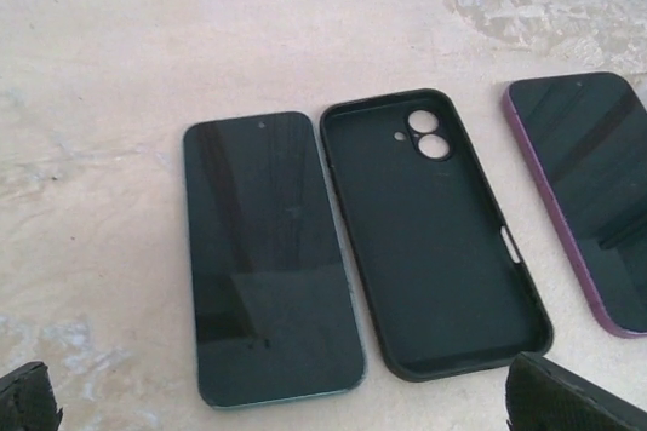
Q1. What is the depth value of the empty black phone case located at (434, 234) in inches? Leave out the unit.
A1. 8.9

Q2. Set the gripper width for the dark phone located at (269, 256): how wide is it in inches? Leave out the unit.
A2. 2.7

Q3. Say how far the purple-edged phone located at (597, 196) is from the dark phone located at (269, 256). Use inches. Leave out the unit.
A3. 6.5

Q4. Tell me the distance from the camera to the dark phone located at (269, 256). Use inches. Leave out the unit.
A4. 8.6

